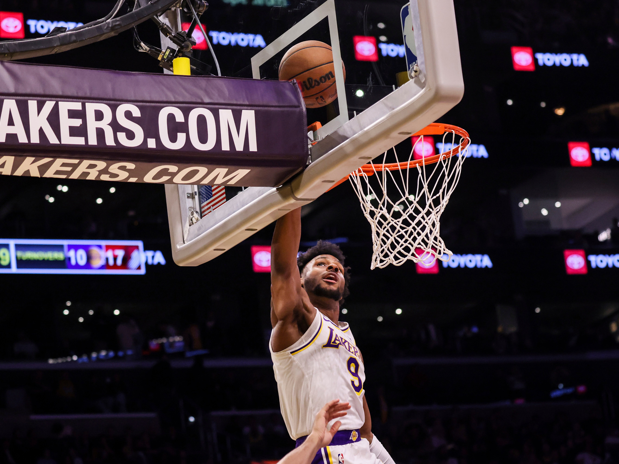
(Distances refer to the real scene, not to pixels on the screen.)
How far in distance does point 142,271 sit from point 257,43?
25363 mm

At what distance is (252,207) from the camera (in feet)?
20.9

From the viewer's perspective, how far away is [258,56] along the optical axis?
6.67m

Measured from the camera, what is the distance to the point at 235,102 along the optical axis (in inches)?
219

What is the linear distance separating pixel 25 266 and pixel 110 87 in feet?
83.4

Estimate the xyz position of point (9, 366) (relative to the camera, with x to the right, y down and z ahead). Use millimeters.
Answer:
(-5211, 2333, 28879)

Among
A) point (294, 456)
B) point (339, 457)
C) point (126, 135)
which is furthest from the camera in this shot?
point (339, 457)

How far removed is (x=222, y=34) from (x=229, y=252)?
27.0 meters

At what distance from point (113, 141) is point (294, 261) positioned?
2.24 m

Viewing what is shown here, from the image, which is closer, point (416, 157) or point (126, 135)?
point (126, 135)

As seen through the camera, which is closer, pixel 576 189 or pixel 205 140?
pixel 205 140

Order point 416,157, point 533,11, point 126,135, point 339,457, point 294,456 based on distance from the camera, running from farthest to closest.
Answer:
point 533,11
point 416,157
point 339,457
point 294,456
point 126,135

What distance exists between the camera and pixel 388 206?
67.0ft

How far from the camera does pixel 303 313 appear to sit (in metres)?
7.80

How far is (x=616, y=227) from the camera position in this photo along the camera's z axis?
40.6m

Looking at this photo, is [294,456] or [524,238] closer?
[294,456]

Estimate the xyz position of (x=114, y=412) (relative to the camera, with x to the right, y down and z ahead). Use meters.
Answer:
(-3.22, 2.98, 27.52)

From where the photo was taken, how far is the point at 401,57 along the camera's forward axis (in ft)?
17.8

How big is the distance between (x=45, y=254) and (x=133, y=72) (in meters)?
25.4

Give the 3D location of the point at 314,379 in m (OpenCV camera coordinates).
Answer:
(0.02, 0.69, 7.79)

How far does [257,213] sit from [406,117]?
1301 millimetres

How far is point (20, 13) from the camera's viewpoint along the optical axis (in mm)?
29176

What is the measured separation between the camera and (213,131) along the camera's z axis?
5.47 meters
